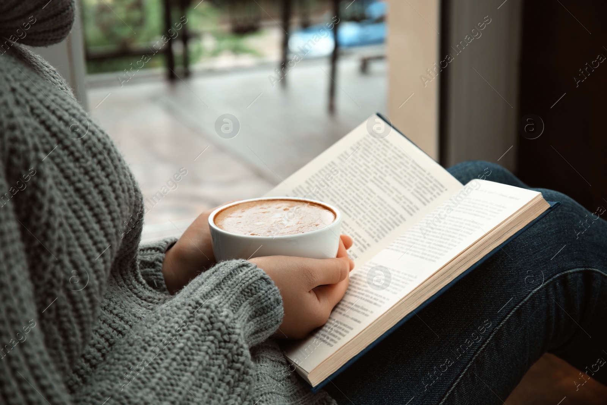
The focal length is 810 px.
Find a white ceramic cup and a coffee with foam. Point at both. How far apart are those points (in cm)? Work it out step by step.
White ceramic cup: pixel (277, 243), depth ≈ 61.6 cm
Coffee with foam: pixel (274, 216), depth ≈ 66.0 cm
Offset across the image ≈ 1.9 cm
Depth offset = 66.0 - 61.6 = 4.4 cm
Straight-line distance = √(offset across the image² + depth offset²) = √(1.9² + 4.4²) = 4.8 cm
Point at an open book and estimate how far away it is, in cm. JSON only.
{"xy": [397, 236], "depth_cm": 71.1}
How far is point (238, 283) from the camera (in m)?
0.584
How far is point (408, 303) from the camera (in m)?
0.611
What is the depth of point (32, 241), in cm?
48.8
